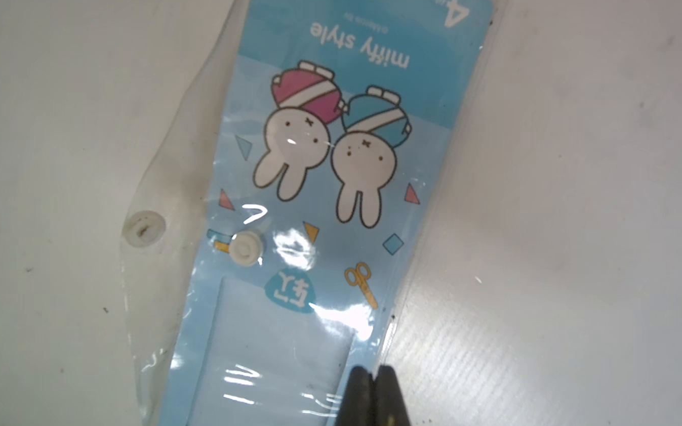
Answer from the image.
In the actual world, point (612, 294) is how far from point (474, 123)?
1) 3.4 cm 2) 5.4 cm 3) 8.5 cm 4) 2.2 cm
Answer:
3) 8.5 cm
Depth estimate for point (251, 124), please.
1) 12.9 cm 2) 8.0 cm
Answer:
1) 12.9 cm
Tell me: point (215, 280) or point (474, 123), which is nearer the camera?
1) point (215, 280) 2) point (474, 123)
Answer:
2) point (474, 123)
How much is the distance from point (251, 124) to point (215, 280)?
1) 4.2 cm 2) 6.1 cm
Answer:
2) 6.1 cm
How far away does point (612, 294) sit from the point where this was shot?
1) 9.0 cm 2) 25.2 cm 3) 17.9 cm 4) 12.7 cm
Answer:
4) 12.7 cm
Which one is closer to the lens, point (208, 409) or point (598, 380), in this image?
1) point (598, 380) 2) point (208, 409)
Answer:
1) point (598, 380)
